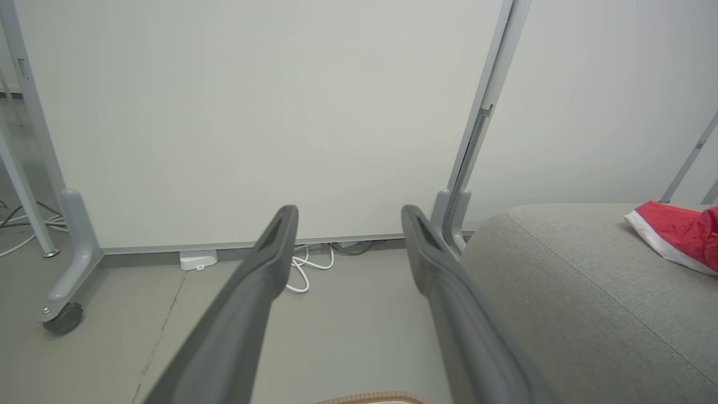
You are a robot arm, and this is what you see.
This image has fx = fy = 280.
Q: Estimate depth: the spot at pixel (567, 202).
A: 1.019 m
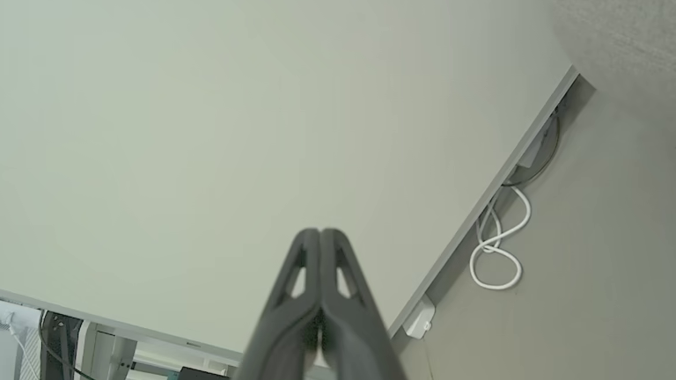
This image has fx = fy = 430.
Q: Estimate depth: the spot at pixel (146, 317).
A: 0.939 m
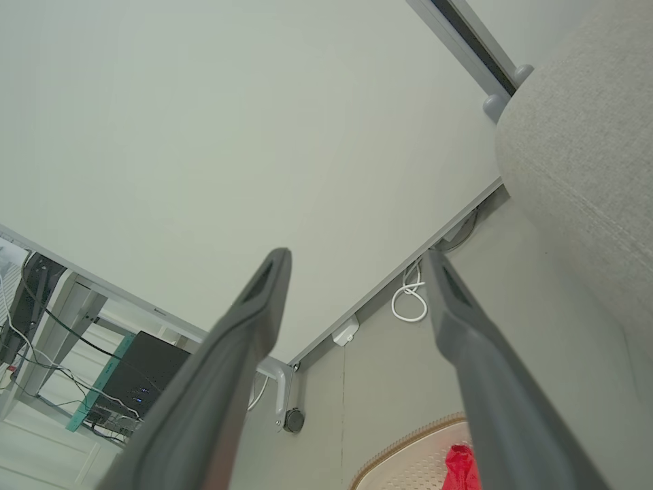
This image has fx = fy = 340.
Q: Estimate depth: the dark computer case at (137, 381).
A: 1.837 m
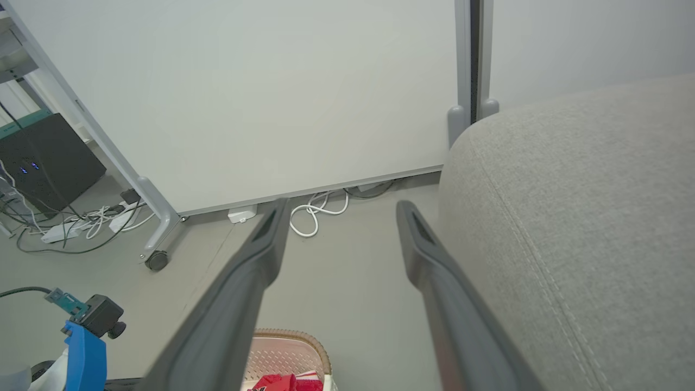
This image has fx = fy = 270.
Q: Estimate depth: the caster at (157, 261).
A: 0.815 m
